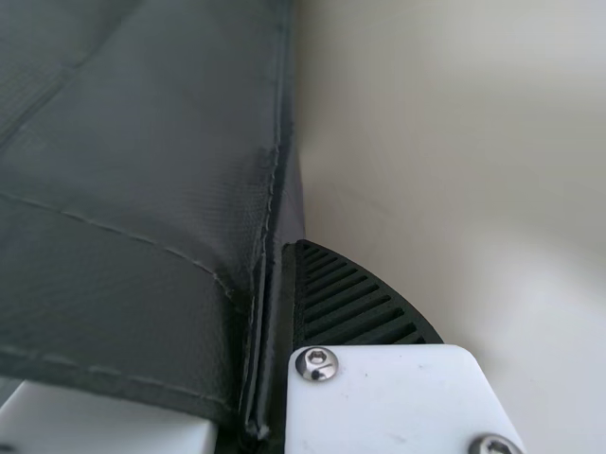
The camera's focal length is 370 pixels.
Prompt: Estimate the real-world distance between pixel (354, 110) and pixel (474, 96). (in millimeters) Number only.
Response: 81

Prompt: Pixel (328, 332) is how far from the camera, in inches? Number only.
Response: 3.2

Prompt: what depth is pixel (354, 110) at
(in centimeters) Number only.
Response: 25.2

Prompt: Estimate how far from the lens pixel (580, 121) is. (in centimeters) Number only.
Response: 15.6

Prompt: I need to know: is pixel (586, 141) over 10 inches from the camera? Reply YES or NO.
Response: NO

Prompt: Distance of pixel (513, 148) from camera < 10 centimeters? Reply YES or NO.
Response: NO

